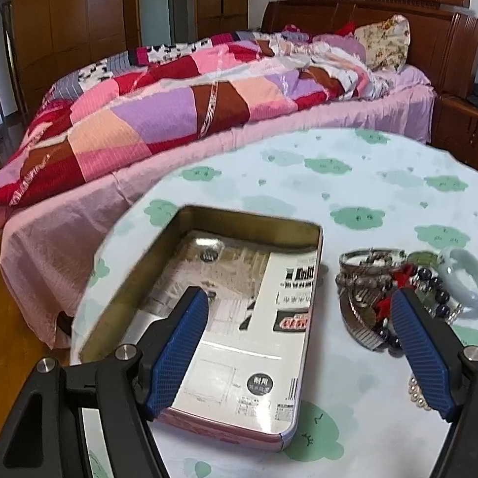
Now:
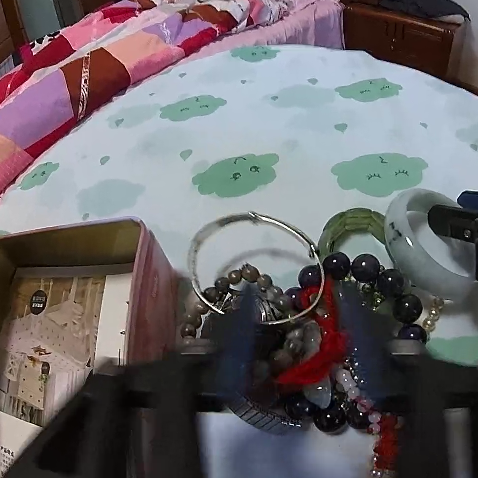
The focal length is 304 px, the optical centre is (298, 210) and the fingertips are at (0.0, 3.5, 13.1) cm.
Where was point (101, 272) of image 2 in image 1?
[266, 249]
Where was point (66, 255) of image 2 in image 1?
[240, 232]
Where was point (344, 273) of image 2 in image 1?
[414, 273]
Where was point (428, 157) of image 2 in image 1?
[472, 234]
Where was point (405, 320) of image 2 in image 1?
[440, 303]
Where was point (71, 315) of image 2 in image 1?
[240, 269]
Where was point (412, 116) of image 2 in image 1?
[469, 206]
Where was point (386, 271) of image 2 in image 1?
[435, 277]
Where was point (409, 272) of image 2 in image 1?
[447, 286]
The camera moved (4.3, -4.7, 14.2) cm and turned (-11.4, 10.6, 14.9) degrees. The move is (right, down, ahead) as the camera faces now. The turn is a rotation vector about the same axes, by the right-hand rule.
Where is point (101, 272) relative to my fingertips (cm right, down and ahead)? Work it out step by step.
In image 1: (266, 249)
Lens distortion: too large to triangulate
Depth ≈ 16.7 cm
Right of the camera ≈ -13.0 cm
Down from the camera ≈ 4.0 cm
Offset = (right, down, depth) − fingertips = (-13.0, 4.0, 16.7) − (0.0, 3.5, 13.1) = (-13.0, 0.5, 3.6) cm
Between the fingers? no
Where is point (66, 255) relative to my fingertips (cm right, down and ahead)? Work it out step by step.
In image 1: (240, 232)
Lens distortion: too large to triangulate
Depth ≈ 16.0 cm
Right of the camera ≈ -15.6 cm
Down from the camera ≈ 3.0 cm
Offset = (right, down, depth) − fingertips = (-15.6, 3.0, 16.0) − (0.0, 3.5, 13.1) = (-15.6, -0.5, 2.9) cm
Between the fingers? no
